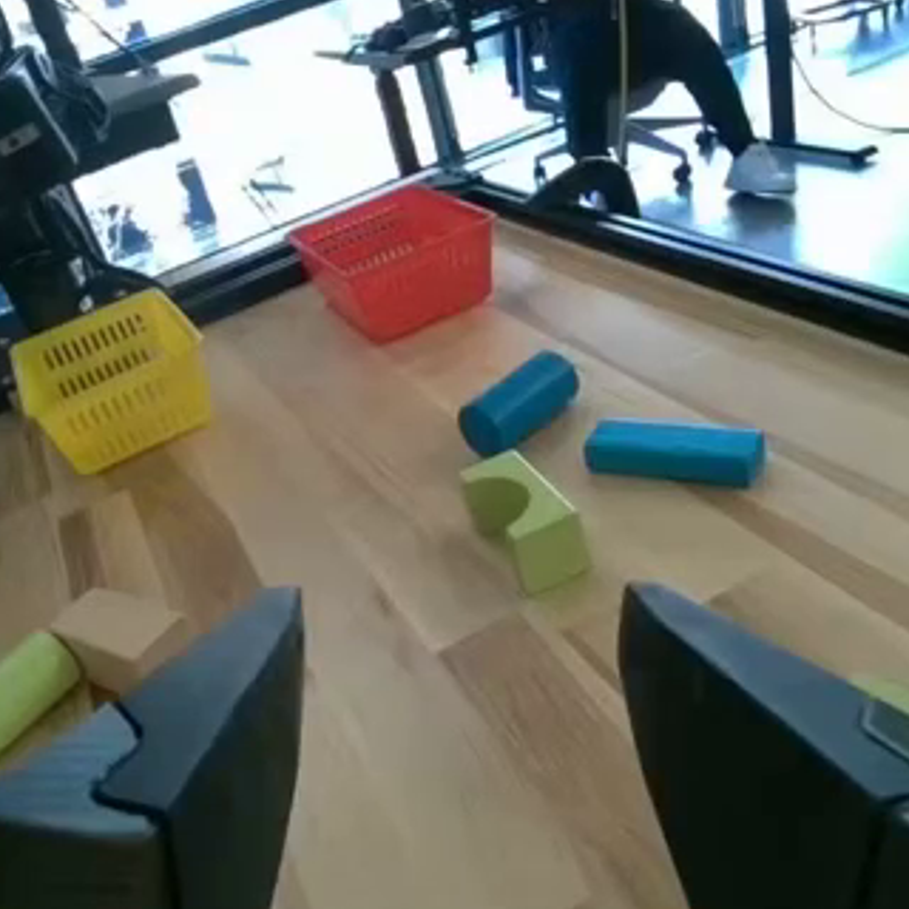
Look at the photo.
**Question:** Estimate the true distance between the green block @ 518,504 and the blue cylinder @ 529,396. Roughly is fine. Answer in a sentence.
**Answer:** The green block @ 518,504 and the blue cylinder @ 529,396 sit about 0.09 m from each other.

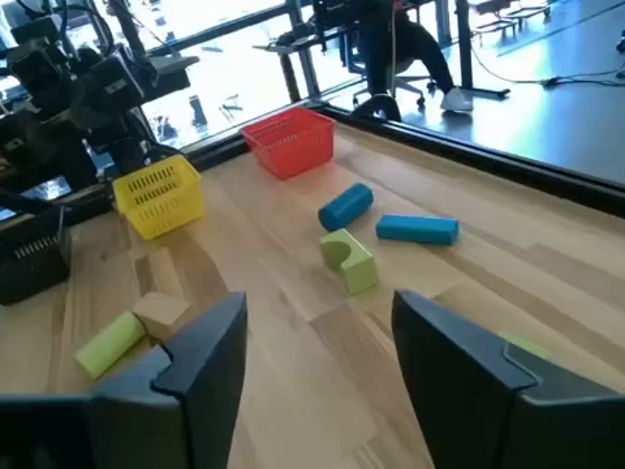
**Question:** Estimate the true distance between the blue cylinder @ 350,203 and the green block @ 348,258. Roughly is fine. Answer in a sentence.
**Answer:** The blue cylinder @ 350,203 and the green block @ 348,258 sit about 0.11 m from each other.

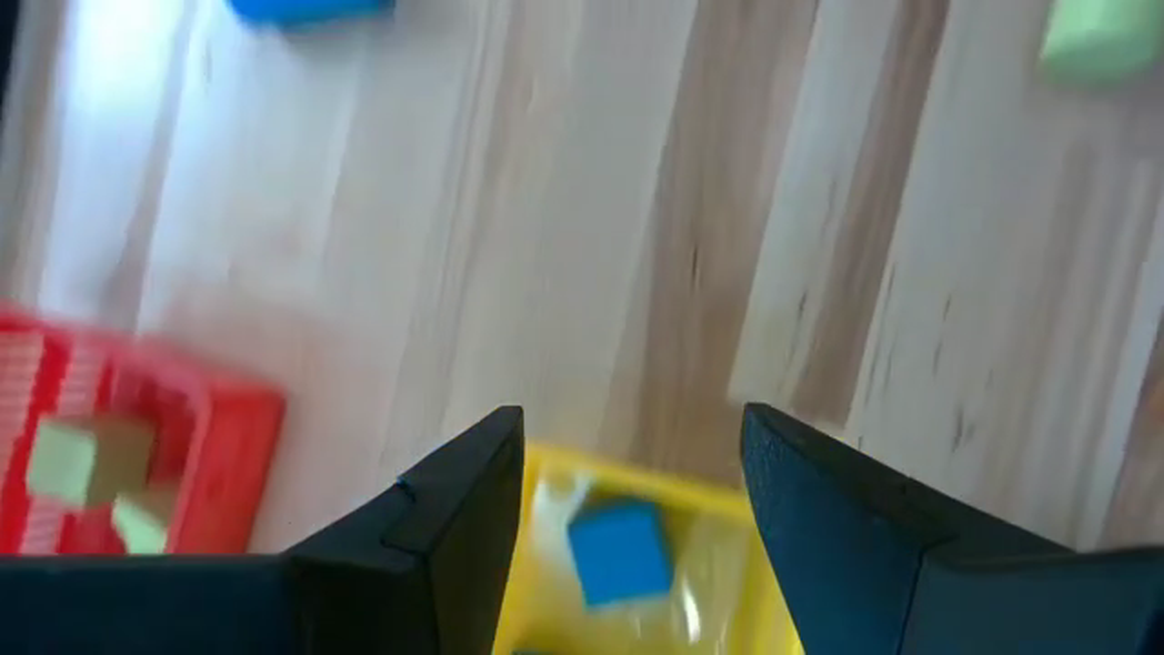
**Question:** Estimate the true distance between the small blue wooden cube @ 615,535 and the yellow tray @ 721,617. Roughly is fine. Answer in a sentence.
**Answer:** The small blue wooden cube @ 615,535 and the yellow tray @ 721,617 sit about 0.06 m from each other.

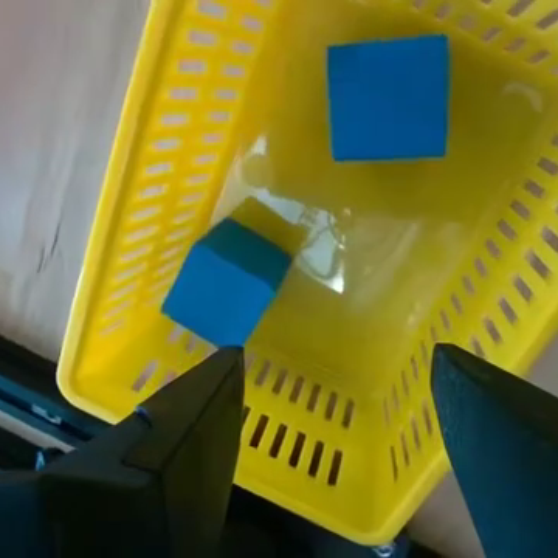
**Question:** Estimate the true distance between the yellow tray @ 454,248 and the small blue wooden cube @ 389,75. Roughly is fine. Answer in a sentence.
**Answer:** The yellow tray @ 454,248 and the small blue wooden cube @ 389,75 sit about 0.07 m from each other.

